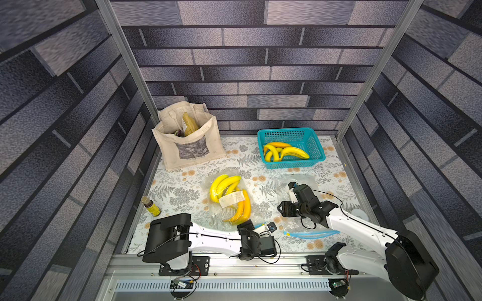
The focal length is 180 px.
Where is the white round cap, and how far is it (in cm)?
(359, 213), 84.4 cm
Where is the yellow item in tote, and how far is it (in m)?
(192, 125), 0.957 m
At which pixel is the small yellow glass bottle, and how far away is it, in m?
(153, 208), 0.840 m
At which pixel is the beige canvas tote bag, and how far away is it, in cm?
(205, 144), 98.7 cm
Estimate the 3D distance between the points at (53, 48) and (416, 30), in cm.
125.0
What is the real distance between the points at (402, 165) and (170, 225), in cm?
92.2
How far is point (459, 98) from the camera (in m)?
0.563
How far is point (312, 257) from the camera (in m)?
0.771
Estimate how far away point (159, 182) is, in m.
1.015
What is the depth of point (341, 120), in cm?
117.4
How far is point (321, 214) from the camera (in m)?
0.604
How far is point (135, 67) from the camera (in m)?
0.879
